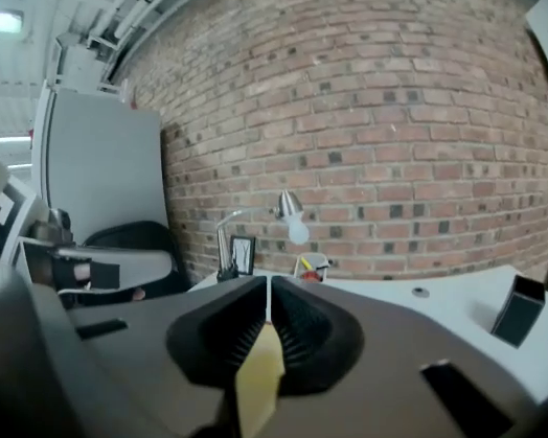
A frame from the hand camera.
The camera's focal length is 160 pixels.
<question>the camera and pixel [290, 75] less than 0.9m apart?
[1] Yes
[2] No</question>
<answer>[1] Yes</answer>
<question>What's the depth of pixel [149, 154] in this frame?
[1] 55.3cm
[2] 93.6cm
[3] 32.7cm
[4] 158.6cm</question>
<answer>[1] 55.3cm</answer>
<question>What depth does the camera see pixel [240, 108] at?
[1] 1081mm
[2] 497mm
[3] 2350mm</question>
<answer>[2] 497mm</answer>
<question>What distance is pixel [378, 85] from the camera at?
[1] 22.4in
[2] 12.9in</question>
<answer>[2] 12.9in</answer>
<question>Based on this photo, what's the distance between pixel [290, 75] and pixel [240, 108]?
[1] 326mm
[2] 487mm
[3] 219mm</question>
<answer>[3] 219mm</answer>
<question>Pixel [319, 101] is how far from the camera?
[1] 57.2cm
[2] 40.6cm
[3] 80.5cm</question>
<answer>[2] 40.6cm</answer>
